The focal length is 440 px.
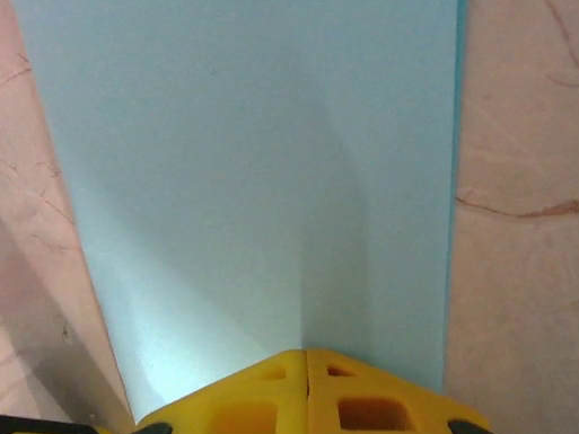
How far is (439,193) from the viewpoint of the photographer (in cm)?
6.6

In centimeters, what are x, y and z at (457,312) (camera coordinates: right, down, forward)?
(2.7, 1.6, 7.1)

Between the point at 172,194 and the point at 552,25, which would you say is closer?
the point at 552,25

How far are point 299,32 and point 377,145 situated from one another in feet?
0.073

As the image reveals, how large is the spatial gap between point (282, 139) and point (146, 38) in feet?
0.122

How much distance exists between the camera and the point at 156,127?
9.6 centimetres

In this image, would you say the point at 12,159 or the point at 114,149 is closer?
the point at 114,149

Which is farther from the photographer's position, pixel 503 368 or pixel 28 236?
pixel 28 236

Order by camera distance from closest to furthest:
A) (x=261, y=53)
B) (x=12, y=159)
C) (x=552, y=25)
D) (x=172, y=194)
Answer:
(x=552, y=25) → (x=261, y=53) → (x=172, y=194) → (x=12, y=159)

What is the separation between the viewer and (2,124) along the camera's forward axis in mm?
135

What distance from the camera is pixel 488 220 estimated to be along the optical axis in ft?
0.209

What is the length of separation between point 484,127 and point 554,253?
0.020 meters

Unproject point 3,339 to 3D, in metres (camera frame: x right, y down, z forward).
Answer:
(-0.126, 0.054, 0.199)

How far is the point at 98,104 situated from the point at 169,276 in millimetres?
45

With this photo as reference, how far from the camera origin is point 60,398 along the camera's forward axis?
0.183 metres

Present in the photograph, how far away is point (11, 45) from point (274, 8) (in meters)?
0.087

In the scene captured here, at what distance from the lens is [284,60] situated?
0.240 feet

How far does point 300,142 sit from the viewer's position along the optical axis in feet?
0.252

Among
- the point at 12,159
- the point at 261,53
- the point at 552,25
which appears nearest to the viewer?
the point at 552,25

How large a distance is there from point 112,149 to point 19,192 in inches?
2.22

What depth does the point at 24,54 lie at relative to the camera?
0.382ft

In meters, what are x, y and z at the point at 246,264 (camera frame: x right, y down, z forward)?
(-0.009, 0.010, 0.094)

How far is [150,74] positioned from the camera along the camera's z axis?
3.63 inches
